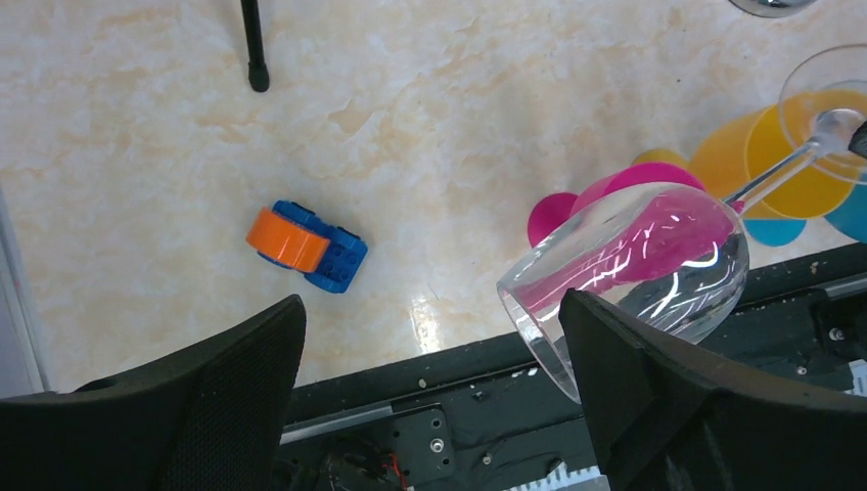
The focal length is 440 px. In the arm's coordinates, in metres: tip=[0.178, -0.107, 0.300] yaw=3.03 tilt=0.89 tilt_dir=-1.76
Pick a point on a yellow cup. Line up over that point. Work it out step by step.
Yellow cup: at (747, 145)
Where the gripper would land: (413, 269)
Offset right in the picture ≈ 0.214 m
Offset up in the picture ≈ 0.086 m
Picture right, in the arm's axes = (cos(yaw), sin(yaw)) = (cos(3.03), sin(3.03)) = (-0.994, 0.111)
Picture up, in the arm's axes = (-sin(yaw), cos(yaw)) = (-0.111, -0.994)
Move = offset right × picture right + offset up × picture up = 0.214 × (-0.994, 0.111) + 0.086 × (-0.111, -0.994) = (-0.222, -0.062) m
Target = tip + move = (0.178, -0.107) + (-0.222, -0.062) = (-0.044, -0.169) m
Length of the move = √((-0.222)² + (-0.062)²) = 0.230 m
Already lined up (within 0.02 m)? 0.230 ≥ 0.02, so no
